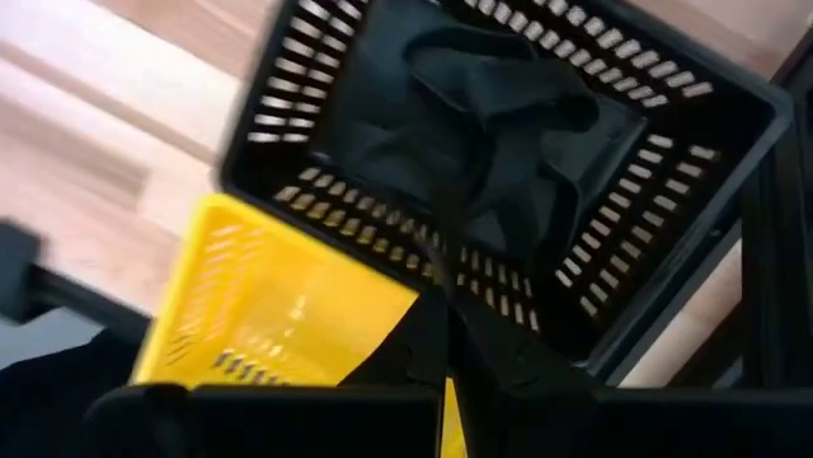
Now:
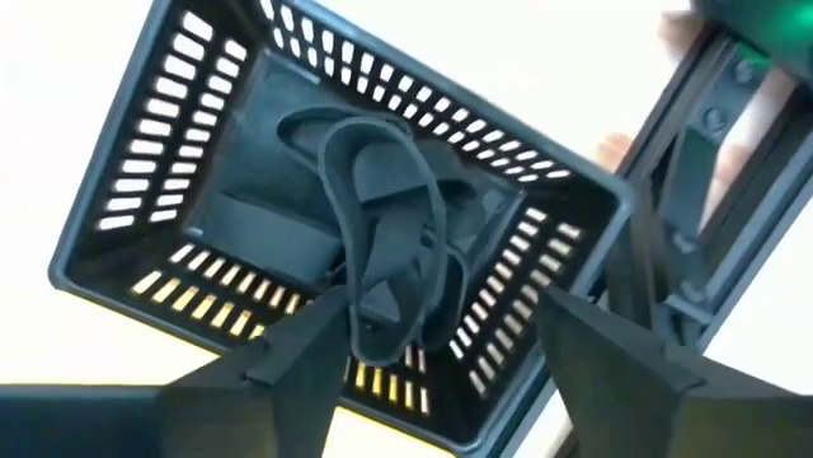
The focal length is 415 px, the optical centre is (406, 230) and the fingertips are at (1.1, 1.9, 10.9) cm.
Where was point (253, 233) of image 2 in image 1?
[376, 156]
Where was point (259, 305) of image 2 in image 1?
[377, 221]
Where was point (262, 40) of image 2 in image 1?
out of view
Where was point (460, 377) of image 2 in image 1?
[569, 303]
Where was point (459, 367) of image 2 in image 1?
[567, 294]
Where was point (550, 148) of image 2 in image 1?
[695, 55]
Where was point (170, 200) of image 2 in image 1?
[303, 123]
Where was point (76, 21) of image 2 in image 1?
out of view
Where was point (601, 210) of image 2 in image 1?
[751, 124]
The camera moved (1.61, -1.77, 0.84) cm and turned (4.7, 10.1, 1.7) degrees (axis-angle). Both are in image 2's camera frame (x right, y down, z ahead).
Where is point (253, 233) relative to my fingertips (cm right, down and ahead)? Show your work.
Same point in image 1: (376, 156)
Lens distortion: small
Without the rotation = (376, 156) rotated by (-4.7, -10.1, -1.7) degrees = (300, 191)
Parallax in x = 300 - 253 = 47 px
Pixels from centre = 300 - 406 = -106 px
Depth = (focal length · move right - pixels from centre · move ahead) / parallax = (415 · 1.61 - (-106) · 0.84) / 47 = (668.15 - (-89.04)) / 47 = 757.19 / 47 = 16.1 cm
Right of the camera = (x - centre x) · depth / focal length = (253 - 406) · 16.1 / 415 = -5.9 cm
Down from the camera = (y - centre y) · depth / focal length = (233 - 230) · 16.1 / 415 = 0.1 cm
Offset = (right, down, depth) - fingertips = (-5.9, 0.1, 16.1) - (1.1, 1.9, 10.9) = (-7.0, -1.8, 5.2) cm
Between the fingers? no
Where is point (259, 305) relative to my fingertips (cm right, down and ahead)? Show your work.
Same point in image 1: (377, 221)
Lens distortion: small
Without the rotation = (377, 221) rotated by (-4.7, -10.1, -1.7) degrees = (302, 257)
Parallax in y = 257 - 305 = -48 px
Pixels from centre = 257 - 230 = 27 px
Depth = (focal length · move down - pixels from centre · move ahead) / parallax = (415 · (-1.77) - 27 · 0.84) / (-48) = (-734.55 - 22.68) / (-48) = -757.23 / (-48) = 15.8 cm
Right of the camera = (x - centre x) · depth / focal length = (259 - 406) · 15.8 / 415 = -5.6 cm
Down from the camera = (y - centre y) · depth / focal length = (305 - 230) · 15.8 / 415 = 2.9 cm
Offset = (right, down, depth) - fingertips = (-5.6, 2.9, 15.8) - (1.1, 1.9, 10.9) = (-6.7, 1.0, 4.9) cm
Between the fingers? no
